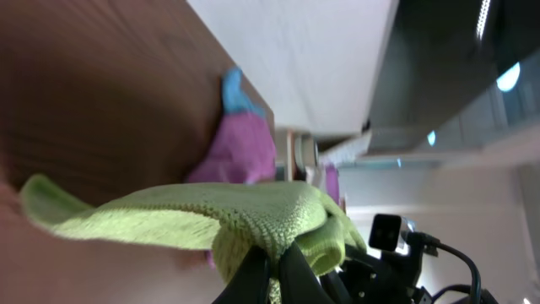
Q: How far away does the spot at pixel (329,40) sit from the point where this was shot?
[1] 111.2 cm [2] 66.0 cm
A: [2]
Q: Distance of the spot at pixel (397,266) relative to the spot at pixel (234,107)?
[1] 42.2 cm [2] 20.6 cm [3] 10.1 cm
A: [1]
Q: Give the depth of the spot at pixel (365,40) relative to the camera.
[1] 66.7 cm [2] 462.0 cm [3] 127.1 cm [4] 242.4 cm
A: [1]
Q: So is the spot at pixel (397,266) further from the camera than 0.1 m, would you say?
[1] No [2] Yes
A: [2]
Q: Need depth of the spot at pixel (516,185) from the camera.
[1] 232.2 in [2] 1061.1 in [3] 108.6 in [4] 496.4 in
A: [3]
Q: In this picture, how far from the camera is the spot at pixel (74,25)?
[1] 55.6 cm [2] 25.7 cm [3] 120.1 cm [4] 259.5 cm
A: [2]
